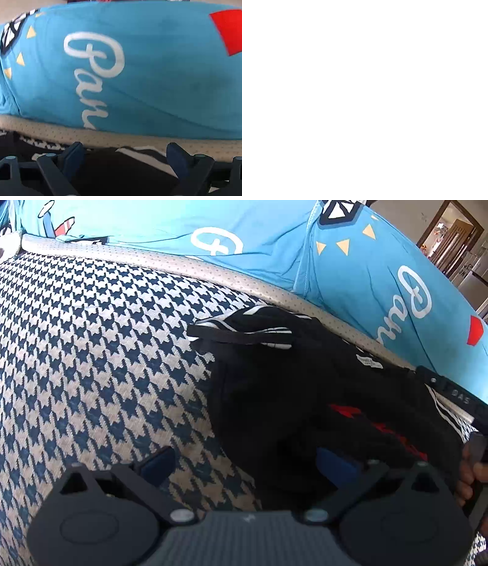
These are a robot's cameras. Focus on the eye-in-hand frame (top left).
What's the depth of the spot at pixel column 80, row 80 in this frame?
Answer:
Close to 23.9 centimeters.
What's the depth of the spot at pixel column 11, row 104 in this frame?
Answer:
Close to 28.4 centimeters.
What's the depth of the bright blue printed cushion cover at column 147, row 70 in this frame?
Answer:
Close to 21.4 centimeters.
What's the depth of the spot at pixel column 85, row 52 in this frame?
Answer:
Close to 22.8 centimeters.
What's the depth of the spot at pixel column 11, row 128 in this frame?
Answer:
Close to 26.8 centimeters.
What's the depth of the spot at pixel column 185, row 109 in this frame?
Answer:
Close to 21.3 centimeters.
